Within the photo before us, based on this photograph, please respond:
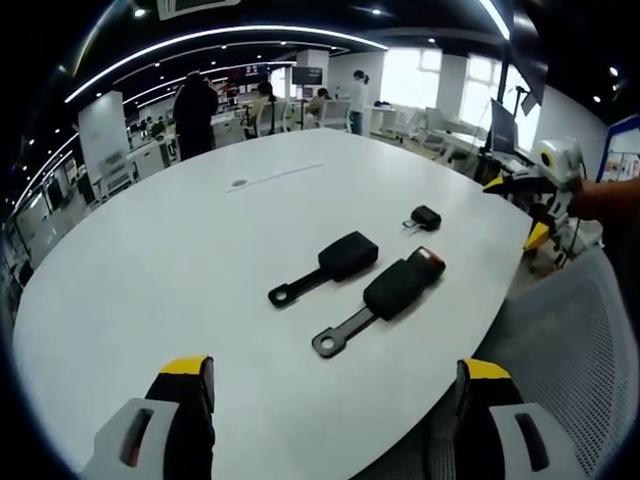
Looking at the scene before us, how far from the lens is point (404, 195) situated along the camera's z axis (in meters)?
0.47

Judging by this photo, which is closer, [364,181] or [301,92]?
[364,181]

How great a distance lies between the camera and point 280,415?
0.15m

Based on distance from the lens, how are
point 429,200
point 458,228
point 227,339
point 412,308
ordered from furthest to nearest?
1. point 429,200
2. point 458,228
3. point 412,308
4. point 227,339

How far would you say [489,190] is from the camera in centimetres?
27.3

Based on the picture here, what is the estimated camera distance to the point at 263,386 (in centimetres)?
17.4

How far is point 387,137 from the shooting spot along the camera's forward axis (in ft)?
12.05

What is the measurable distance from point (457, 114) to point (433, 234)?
13.785ft

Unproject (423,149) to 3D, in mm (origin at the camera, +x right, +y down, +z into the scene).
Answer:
(1493, -1358, 2727)

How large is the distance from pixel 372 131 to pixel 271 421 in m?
4.42

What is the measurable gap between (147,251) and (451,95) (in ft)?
15.21

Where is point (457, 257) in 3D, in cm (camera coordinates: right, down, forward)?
(22.9, 2.7, 31.0)

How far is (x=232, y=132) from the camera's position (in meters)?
2.46

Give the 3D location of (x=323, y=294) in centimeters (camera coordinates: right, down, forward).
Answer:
(0.4, 6.7, 26.2)

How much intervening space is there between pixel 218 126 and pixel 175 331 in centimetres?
286.6

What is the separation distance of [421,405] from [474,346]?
0.10 m

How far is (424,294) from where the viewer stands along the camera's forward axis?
257mm

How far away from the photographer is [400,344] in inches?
8.12

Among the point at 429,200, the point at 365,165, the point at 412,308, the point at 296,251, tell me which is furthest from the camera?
the point at 365,165

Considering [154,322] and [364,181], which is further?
[364,181]

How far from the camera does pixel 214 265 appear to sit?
301 mm

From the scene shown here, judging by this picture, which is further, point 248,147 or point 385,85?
point 385,85

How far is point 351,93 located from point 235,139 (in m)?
2.36
